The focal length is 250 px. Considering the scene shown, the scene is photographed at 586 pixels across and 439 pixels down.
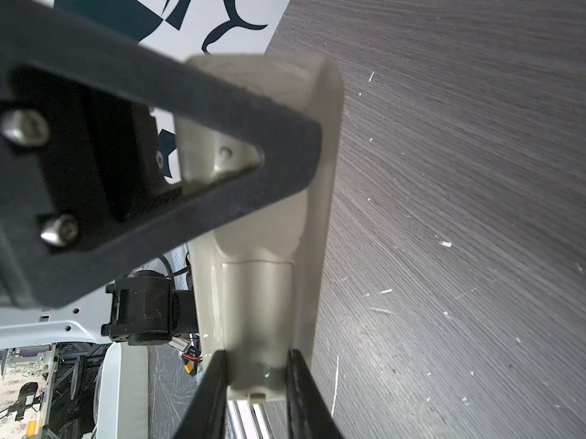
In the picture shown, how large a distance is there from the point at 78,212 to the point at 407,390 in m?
0.238

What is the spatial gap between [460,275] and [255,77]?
0.199m

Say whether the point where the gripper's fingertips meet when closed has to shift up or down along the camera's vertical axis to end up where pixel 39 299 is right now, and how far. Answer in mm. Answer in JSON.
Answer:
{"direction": "up", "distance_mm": 33}

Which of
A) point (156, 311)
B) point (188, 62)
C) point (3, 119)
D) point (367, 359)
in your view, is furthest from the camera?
point (156, 311)

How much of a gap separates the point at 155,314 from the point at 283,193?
314mm

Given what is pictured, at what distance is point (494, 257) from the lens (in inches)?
7.35

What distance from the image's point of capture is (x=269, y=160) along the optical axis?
2.36 inches

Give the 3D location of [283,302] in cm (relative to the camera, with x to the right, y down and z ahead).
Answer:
(-0.4, 2.5, 8.0)

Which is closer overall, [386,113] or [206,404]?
[206,404]

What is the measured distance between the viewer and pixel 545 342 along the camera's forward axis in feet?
0.543

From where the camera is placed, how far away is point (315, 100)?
6.6 cm

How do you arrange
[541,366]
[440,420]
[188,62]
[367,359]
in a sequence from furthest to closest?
[367,359] > [440,420] > [541,366] > [188,62]

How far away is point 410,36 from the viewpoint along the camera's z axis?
0.847 ft

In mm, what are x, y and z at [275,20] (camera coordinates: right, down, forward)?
(-38, -361, 480)

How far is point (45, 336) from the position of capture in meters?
0.239

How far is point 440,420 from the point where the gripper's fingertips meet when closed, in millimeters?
169

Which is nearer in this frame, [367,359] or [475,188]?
[475,188]

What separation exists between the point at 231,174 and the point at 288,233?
0.93 inches

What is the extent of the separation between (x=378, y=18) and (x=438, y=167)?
0.590ft

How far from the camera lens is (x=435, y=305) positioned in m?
0.202

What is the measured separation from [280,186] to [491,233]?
0.612ft

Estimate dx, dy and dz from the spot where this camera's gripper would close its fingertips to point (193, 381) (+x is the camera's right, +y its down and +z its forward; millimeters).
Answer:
(-152, 203, 295)

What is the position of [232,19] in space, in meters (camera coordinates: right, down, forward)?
(-0.113, -0.345, 0.443)

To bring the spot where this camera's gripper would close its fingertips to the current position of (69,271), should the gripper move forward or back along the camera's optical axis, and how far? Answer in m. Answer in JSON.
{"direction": "back", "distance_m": 0.041}

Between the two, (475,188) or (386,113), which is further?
(386,113)

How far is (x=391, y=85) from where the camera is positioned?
10.27 inches

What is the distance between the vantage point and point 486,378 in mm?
177
